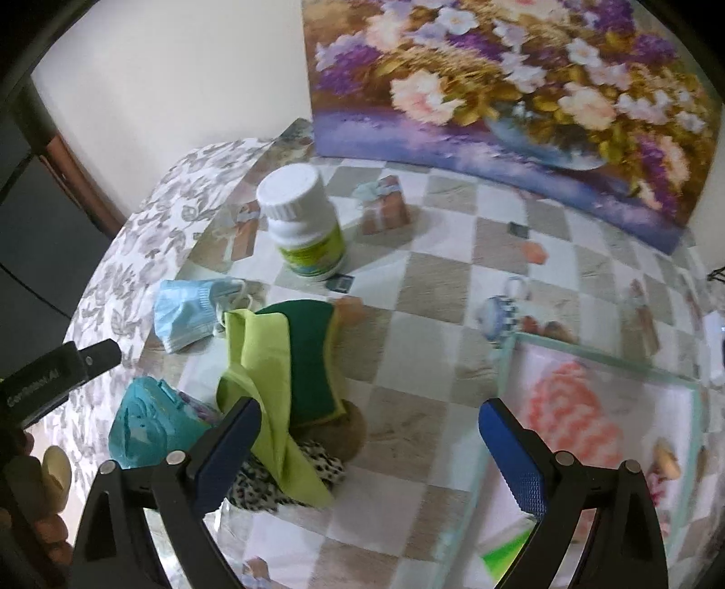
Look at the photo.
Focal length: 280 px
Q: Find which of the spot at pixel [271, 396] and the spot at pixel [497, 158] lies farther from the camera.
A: The spot at pixel [497, 158].
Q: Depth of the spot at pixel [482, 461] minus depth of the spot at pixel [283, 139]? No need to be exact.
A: -17 centimetres.
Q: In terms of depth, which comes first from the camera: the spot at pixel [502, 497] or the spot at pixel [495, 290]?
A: The spot at pixel [502, 497].
